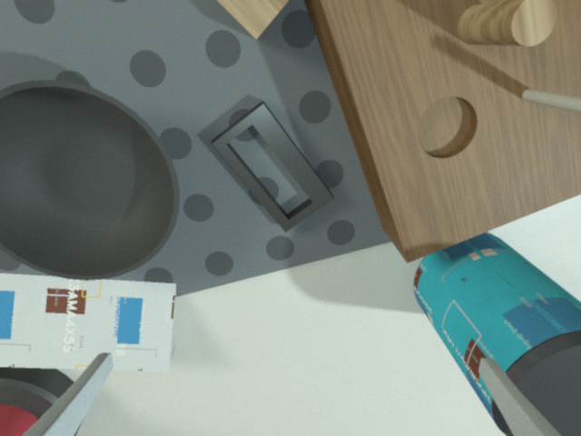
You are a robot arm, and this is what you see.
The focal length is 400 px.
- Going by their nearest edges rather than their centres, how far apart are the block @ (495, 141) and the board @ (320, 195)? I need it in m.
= 0.023
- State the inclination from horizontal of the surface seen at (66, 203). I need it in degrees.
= 0
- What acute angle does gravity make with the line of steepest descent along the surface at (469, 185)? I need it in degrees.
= 90
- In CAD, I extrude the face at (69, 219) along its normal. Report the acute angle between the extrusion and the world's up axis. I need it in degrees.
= 28
